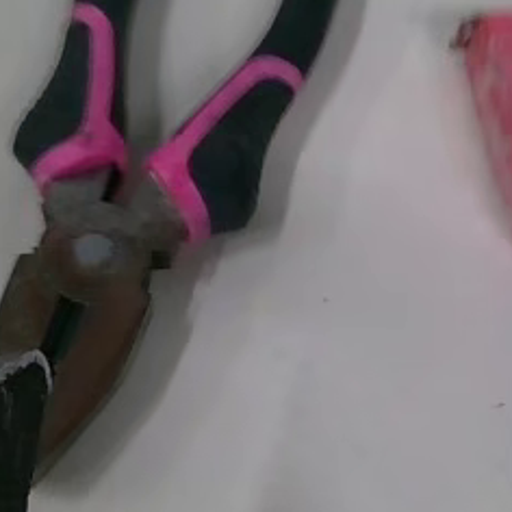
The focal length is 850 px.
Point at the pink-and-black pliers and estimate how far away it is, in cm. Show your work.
Location: (120, 215)
Opposite edges: (34, 106), (257, 197)
Span in pixels = √((257 - 34)² + (197 - 106)²) = 241 px
True span ≈ 4.6 cm
Distance from the camera = focal length × true span / span in pixels = 850 × 4.6 / 241 = 16.2 cm
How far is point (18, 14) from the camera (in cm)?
18.0
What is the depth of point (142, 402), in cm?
15.2
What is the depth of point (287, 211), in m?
0.169
